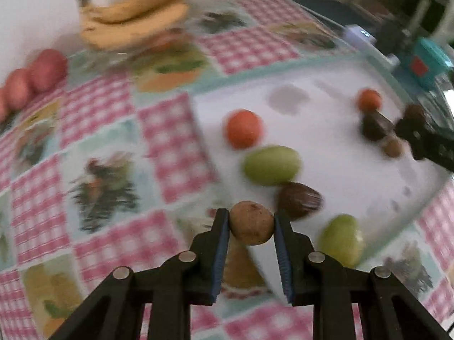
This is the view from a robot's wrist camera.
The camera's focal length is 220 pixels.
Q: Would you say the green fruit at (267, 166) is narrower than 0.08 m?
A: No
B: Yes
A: B: Yes
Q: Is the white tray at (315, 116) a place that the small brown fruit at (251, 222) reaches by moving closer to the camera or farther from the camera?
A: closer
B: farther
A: B: farther
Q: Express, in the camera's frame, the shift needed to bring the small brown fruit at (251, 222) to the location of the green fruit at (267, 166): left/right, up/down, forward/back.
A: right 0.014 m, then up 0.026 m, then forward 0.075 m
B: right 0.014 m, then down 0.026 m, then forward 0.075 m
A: A: right 0.014 m, then up 0.026 m, then forward 0.075 m
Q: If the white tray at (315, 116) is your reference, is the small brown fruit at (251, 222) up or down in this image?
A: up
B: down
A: B: down
